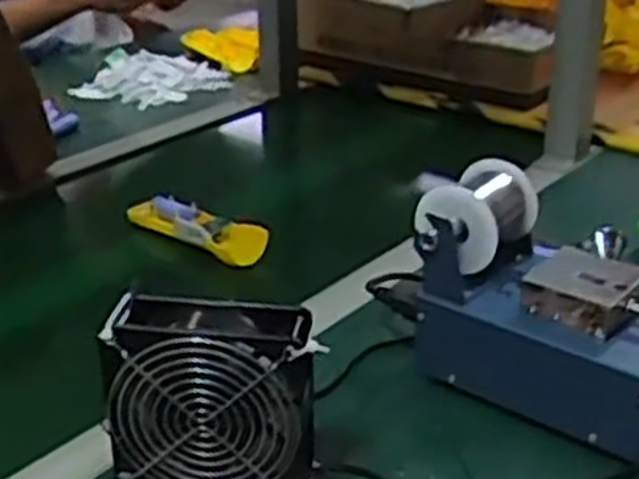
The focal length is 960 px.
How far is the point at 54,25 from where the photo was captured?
1666mm

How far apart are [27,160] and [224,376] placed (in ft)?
1.925

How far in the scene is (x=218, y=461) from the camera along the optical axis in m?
0.575

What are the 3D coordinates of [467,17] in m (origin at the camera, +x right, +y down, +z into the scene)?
(0.186, -0.278, 1.208)

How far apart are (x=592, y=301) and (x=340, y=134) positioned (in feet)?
2.145

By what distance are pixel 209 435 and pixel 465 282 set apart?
0.691 ft

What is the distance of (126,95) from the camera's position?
1.329 metres

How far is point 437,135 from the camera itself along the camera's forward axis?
1196 mm

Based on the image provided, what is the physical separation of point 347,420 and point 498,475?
11.6cm

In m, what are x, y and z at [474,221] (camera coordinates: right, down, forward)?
(0.107, -0.012, 0.663)

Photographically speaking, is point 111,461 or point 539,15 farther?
point 539,15

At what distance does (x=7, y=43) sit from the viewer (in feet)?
3.199

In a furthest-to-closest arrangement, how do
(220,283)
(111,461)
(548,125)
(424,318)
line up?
(548,125) → (220,283) → (424,318) → (111,461)

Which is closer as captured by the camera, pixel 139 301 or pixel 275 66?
pixel 139 301

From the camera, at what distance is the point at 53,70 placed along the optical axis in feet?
5.407

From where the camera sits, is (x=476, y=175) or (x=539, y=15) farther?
(x=539, y=15)

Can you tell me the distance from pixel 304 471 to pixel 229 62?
101.5 centimetres

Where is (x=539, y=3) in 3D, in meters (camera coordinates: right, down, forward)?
(0.301, -0.323, 1.315)

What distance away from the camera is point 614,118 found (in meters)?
1.079

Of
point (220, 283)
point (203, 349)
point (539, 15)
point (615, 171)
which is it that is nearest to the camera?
point (203, 349)

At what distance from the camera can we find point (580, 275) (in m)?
0.628

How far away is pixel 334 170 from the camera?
1.230 m

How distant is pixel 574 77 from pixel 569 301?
544 mm
